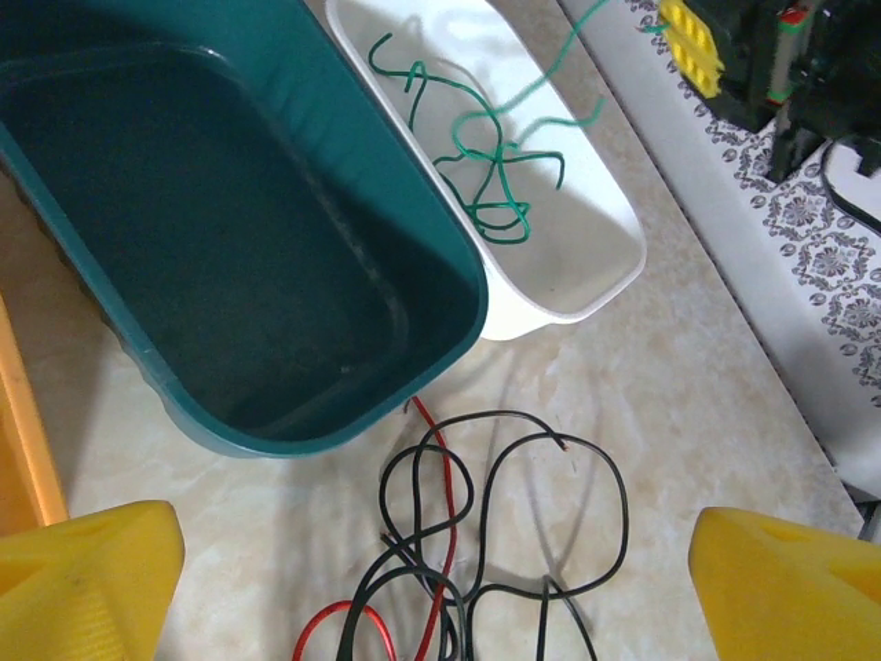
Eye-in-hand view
Which way should the camera turn, right or left, for the white bin at (582, 254) to still be visible after whatever is at the centre of the current view has left the frame?

right

As a diptych made by cutting this image in two, which panel shows the part of the white bin at (582, 254), right or left?

right

